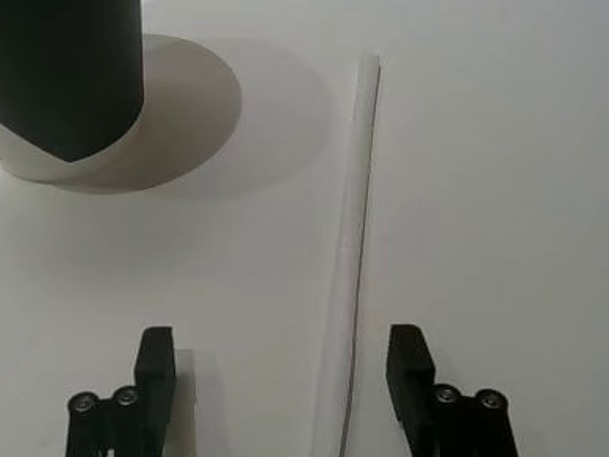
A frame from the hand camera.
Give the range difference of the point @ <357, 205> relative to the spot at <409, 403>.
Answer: 0.065 m
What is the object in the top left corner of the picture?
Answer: A dark, rounded object with a pale base
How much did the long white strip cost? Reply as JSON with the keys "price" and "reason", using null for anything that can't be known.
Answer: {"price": null, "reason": "The photo doesn't show what the strip cost."}
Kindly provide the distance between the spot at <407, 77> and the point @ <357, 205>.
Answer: 0.077 m
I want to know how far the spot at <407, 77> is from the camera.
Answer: 0.267 m
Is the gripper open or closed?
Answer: The gripper is open, with a wide gap between its two fingers.
